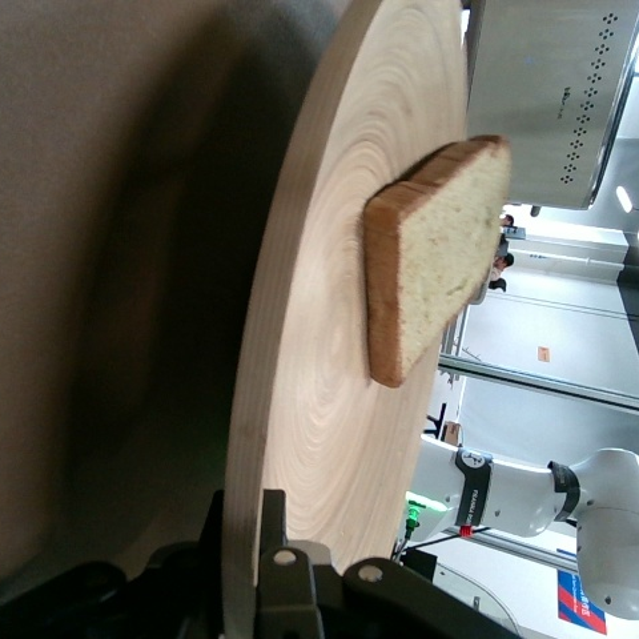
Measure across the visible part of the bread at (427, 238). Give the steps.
True span: about 11.4 cm
Endpoints: (399, 385), (446, 147)
Apparent span = sqrt((446 - 399)^2 + (385 - 147)^2) = 243 px
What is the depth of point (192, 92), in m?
0.134
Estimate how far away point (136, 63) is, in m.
0.112
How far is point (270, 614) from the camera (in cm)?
9.1
